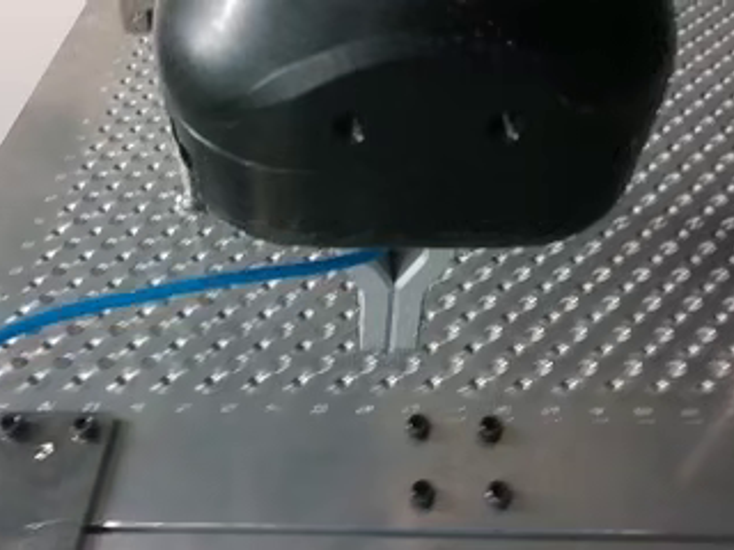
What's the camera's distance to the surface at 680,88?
19.6 inches

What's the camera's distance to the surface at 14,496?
10.5 inches

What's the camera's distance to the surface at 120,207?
15.7 inches

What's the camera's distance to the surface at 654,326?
13.5 inches

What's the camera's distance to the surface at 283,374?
12.5 inches

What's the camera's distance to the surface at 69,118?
18.2 inches

